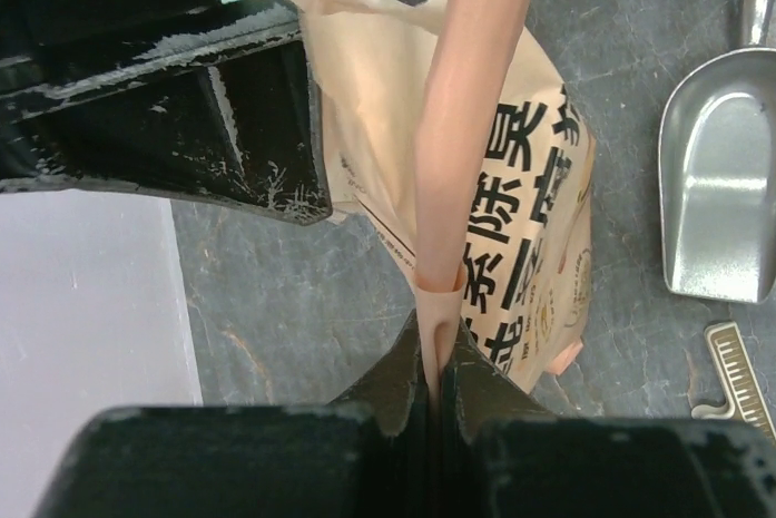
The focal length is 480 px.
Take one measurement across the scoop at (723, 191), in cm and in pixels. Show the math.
Actual size ≈ 13.9 cm
Edge pixels: (688, 294), (774, 49)
Size in pixels = sqrt((774 - 688)^2 + (294 - 49)^2) = 260 px
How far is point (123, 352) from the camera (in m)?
0.510
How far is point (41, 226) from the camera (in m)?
0.450
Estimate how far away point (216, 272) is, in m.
0.525
